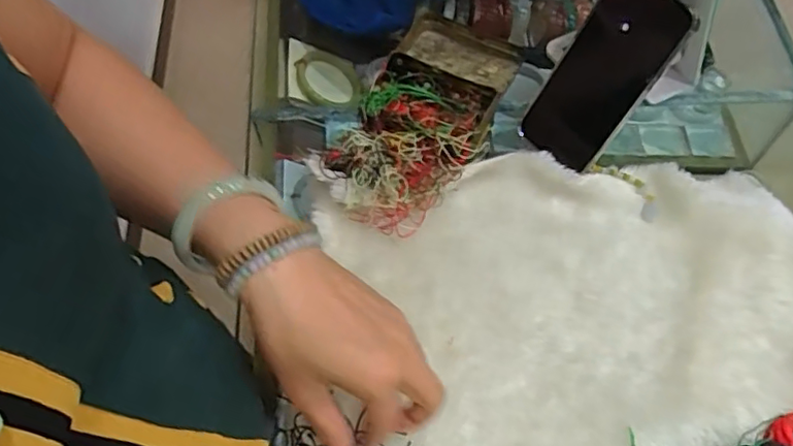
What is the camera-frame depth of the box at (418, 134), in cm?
53.6
